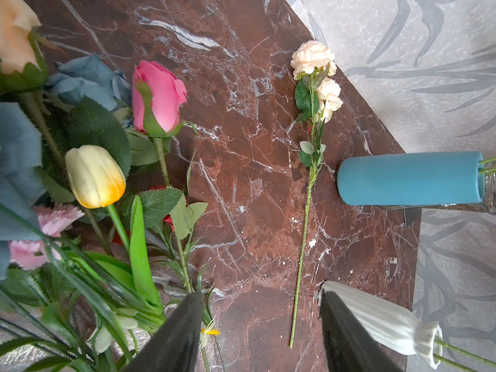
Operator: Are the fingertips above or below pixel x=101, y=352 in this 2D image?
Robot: above
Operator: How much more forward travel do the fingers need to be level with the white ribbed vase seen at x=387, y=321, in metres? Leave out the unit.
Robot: 0.130
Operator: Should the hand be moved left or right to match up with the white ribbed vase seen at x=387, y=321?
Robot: right
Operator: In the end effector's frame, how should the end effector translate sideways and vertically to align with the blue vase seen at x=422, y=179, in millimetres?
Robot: 258 to the right, 54 down
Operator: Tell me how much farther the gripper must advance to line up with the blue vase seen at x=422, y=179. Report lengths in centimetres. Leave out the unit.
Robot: 23.8
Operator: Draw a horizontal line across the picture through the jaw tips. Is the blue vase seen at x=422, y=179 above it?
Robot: yes
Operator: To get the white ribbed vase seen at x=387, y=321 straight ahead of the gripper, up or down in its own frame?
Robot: down
